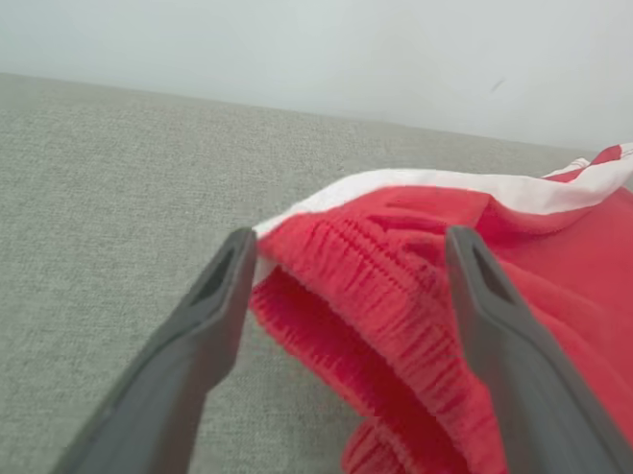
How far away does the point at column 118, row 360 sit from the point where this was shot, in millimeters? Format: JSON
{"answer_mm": 160}
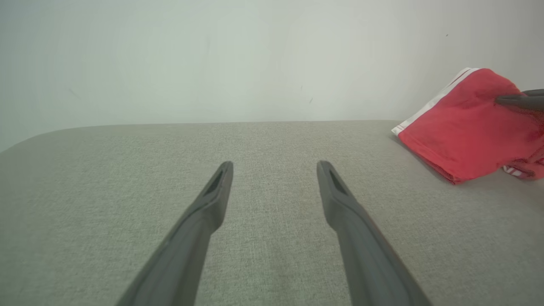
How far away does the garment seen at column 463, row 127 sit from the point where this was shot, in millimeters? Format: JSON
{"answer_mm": 292}
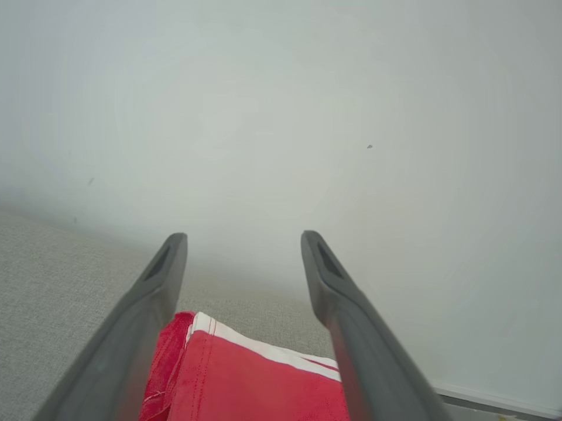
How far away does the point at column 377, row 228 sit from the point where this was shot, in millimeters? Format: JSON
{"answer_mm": 466}
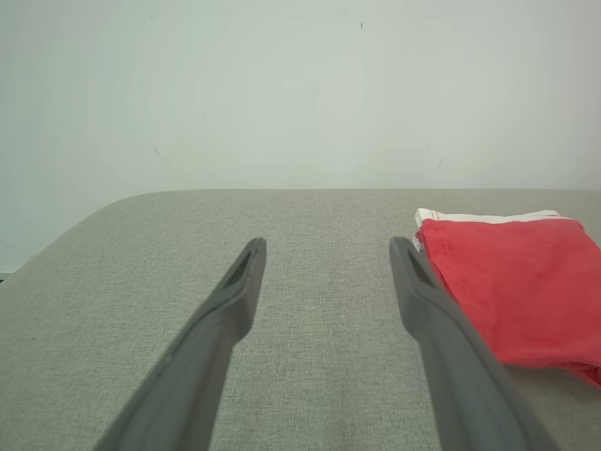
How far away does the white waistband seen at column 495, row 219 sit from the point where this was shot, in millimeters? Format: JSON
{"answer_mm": 277}
